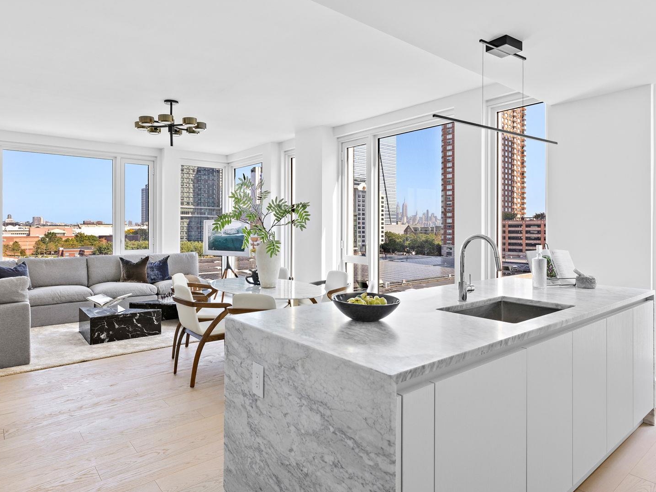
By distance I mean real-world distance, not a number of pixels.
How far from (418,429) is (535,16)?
2035 mm

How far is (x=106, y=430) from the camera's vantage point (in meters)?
2.83

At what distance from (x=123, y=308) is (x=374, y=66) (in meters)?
3.80

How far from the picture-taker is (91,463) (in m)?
2.45

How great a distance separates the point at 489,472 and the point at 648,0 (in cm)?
213

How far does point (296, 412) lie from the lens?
1.59 meters

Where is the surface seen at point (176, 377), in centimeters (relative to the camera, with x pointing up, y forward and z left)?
(-107, 378, 123)

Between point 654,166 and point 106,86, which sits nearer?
point 654,166

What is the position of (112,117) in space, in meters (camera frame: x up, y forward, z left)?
(1.55, 5.49, 2.60)

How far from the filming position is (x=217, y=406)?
3221 mm

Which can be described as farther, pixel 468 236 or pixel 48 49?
pixel 468 236

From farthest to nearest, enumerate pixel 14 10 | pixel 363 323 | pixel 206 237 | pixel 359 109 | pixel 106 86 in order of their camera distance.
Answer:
pixel 206 237, pixel 359 109, pixel 106 86, pixel 14 10, pixel 363 323

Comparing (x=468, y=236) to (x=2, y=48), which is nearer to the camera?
(x=2, y=48)

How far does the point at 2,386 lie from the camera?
3.53 m

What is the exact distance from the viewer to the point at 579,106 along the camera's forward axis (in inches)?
141

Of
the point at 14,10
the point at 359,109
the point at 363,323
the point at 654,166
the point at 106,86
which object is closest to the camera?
the point at 363,323

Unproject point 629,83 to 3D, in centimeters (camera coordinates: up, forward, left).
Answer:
(113, 320, -209)

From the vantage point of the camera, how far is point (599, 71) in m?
2.96

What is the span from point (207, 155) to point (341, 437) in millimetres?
7387

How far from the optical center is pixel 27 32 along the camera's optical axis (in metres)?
3.05

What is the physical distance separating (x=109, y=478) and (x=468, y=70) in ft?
12.2

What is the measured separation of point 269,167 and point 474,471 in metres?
6.14

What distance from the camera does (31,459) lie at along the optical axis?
2481 mm
